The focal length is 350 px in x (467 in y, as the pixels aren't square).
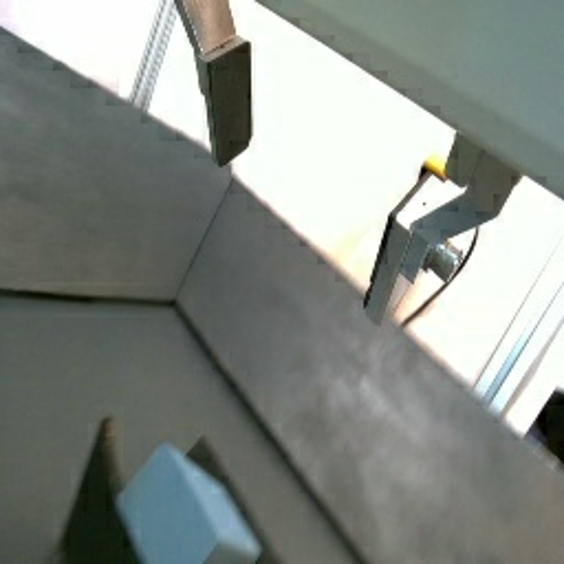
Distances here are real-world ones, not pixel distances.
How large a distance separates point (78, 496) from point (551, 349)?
0.515 meters

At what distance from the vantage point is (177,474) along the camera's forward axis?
17.6 cm

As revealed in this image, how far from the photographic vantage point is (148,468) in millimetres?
180

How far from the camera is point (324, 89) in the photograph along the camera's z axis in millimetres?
668

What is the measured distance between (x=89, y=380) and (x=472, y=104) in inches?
13.46

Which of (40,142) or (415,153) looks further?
(415,153)

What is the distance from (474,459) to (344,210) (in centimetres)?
36.3

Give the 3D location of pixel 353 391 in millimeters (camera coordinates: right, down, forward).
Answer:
(94, 96, 415)

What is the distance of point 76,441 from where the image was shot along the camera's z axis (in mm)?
266

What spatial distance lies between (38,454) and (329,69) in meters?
0.646

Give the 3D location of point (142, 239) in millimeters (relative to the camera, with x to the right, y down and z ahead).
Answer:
(-178, -46, 460)

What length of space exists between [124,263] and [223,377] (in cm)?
16.7

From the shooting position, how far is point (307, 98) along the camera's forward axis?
0.686 metres

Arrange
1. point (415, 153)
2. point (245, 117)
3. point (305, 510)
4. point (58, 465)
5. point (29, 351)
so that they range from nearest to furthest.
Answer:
1. point (245, 117)
2. point (58, 465)
3. point (29, 351)
4. point (305, 510)
5. point (415, 153)

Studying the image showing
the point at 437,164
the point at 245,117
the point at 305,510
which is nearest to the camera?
the point at 245,117

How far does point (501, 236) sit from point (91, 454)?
0.531 metres

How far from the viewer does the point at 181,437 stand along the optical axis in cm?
33.1

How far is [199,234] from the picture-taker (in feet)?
1.794

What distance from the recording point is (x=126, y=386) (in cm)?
33.7

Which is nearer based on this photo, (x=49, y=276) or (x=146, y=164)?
(x=49, y=276)

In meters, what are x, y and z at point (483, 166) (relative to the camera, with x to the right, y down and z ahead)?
(0.053, -0.023, 0.087)

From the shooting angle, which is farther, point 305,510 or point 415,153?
point 415,153

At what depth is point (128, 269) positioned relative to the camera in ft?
1.442
